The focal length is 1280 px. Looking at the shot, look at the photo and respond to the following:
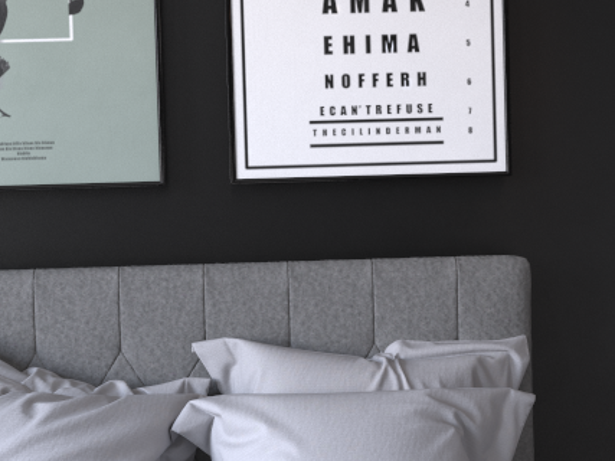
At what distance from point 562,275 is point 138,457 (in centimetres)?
137

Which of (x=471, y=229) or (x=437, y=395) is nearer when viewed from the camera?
(x=437, y=395)

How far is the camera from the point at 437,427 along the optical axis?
3.00 meters

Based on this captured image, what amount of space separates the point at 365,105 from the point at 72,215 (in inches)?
34.6

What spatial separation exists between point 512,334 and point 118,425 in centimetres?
113

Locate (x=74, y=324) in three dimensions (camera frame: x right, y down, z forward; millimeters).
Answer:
(-630, 255, 3429)

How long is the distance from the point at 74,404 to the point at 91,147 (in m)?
0.82

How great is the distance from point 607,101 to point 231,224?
3.69ft

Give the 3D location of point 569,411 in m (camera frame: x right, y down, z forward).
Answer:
(0.75, 0.52, 3.66)

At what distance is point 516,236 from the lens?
3.66m

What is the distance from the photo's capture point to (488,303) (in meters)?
3.49

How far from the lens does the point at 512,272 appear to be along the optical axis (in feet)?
11.5

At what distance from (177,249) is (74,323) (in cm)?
38

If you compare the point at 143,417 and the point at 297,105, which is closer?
the point at 143,417

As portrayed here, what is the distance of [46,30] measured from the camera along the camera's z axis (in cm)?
355

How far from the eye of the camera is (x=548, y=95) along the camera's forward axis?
144 inches

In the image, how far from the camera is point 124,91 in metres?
3.55

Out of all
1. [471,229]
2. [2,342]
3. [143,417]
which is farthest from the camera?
[471,229]

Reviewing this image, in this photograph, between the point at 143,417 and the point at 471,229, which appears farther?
the point at 471,229

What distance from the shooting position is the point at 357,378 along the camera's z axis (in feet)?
10.7

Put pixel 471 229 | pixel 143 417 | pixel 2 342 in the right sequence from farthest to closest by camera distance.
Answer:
pixel 471 229
pixel 2 342
pixel 143 417

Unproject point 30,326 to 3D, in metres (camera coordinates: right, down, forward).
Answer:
(-0.75, 0.26, 3.43)

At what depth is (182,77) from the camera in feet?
11.8
